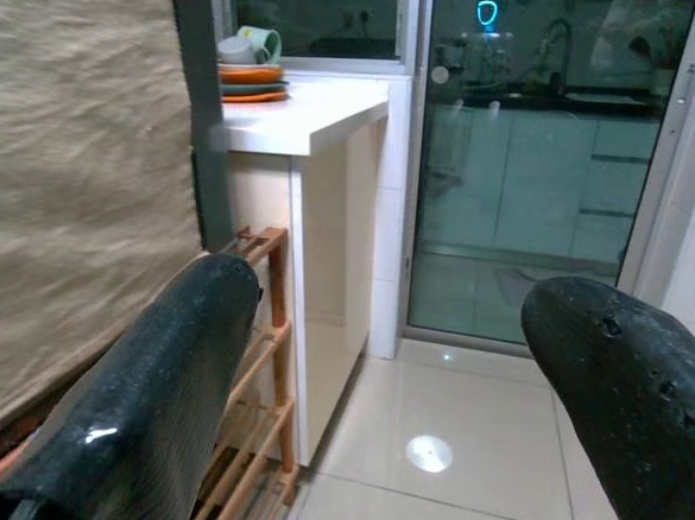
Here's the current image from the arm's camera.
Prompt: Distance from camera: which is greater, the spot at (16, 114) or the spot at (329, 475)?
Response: the spot at (329, 475)

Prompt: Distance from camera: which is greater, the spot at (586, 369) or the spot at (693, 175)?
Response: the spot at (693, 175)

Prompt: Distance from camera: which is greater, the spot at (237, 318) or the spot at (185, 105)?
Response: the spot at (185, 105)

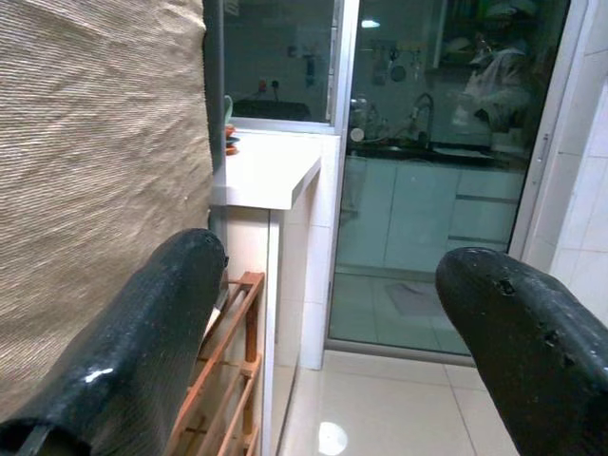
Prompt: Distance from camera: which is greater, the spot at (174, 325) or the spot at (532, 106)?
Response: the spot at (532, 106)

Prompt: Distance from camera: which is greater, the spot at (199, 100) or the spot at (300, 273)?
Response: the spot at (300, 273)

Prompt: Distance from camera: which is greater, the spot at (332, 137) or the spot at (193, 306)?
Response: the spot at (332, 137)

